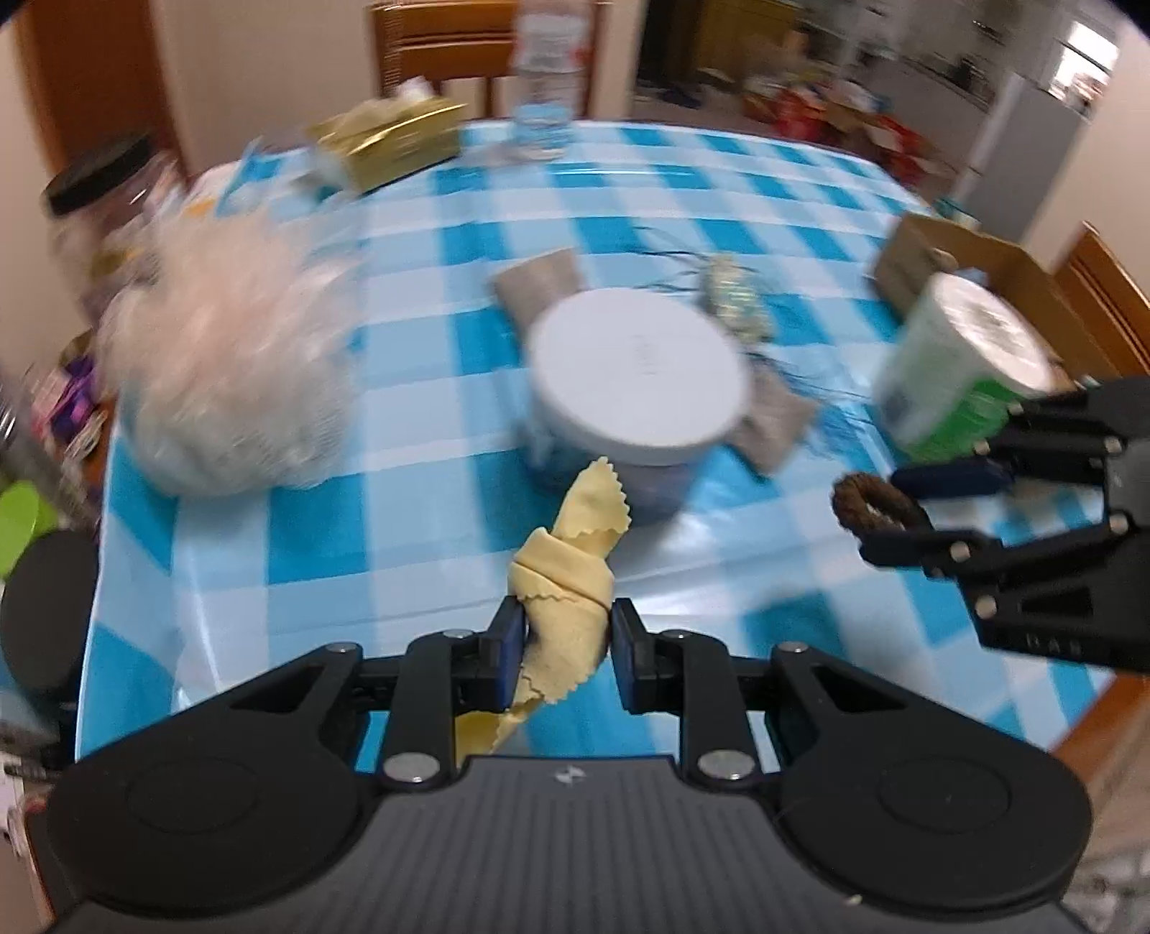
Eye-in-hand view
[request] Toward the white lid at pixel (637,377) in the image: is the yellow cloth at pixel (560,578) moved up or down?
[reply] up
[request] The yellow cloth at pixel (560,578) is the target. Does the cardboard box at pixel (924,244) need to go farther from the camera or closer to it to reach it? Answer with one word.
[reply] closer
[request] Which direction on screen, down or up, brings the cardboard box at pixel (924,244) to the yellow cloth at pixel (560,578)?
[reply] down
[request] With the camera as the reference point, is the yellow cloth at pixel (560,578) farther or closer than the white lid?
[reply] closer
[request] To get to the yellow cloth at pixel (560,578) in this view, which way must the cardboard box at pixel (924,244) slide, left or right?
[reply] left
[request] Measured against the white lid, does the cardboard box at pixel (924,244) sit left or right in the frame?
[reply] right
